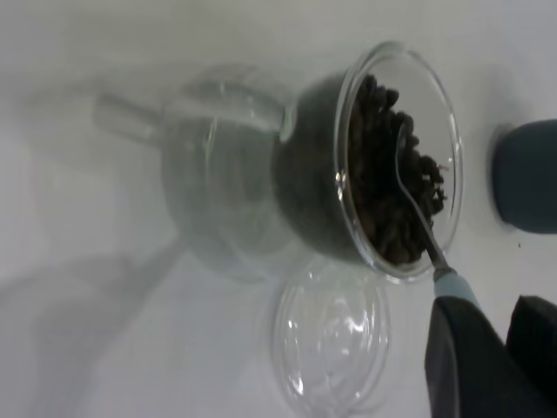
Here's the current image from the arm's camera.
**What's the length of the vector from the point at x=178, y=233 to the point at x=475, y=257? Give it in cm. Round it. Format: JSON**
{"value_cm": 28}

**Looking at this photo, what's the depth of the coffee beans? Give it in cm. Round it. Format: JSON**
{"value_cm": 20}

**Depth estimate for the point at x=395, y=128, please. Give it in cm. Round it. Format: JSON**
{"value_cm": 20}

